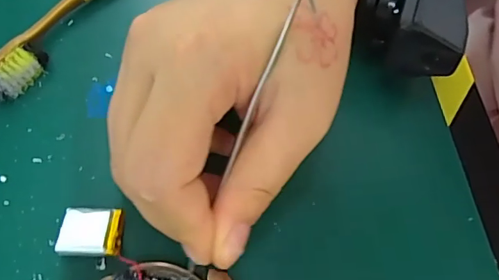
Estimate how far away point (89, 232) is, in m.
0.169
